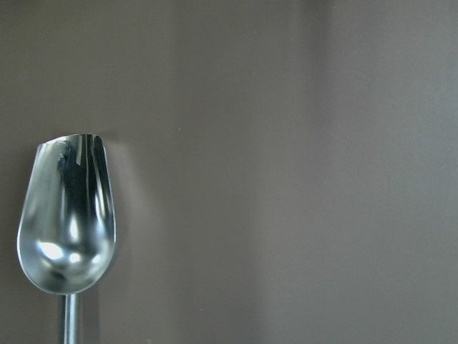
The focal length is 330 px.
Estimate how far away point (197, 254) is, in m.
0.33
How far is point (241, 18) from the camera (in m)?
0.30
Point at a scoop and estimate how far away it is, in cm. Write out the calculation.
Position in the image: (67, 226)
Endpoints: (17, 239), (115, 239)
Size in pixels = 115 - 17 = 98 px
Real size ≈ 9.2 cm
Depth = focal length * real size / size in pixels = 330 * 9.2 / 98 = 31.0 cm
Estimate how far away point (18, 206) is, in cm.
35.1
